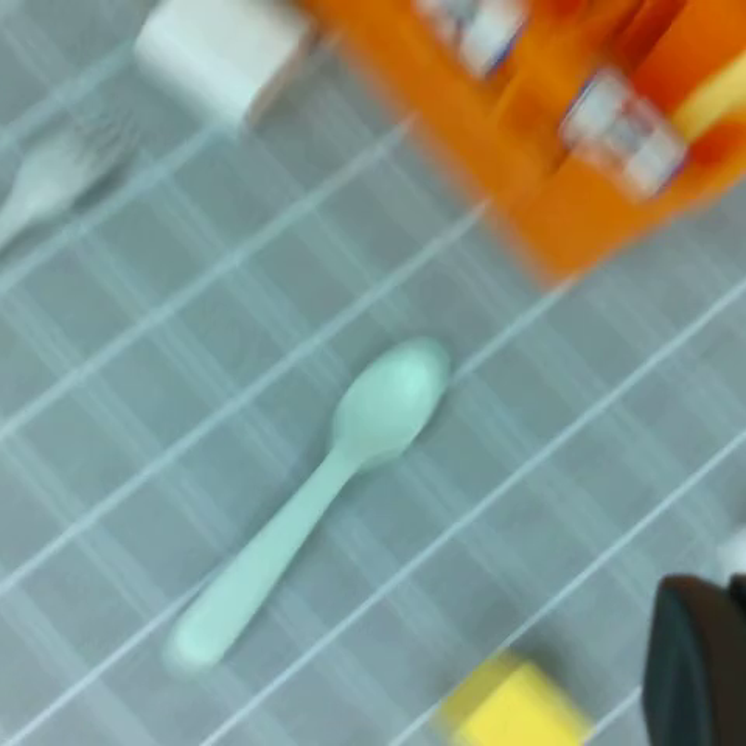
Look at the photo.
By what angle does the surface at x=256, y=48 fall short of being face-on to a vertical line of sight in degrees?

3°.

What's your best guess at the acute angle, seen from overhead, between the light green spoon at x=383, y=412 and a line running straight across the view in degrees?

53°.

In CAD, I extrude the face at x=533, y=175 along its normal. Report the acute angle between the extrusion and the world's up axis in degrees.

89°.

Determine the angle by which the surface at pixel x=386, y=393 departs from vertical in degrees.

83°.

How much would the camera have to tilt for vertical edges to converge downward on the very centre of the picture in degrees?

11°.

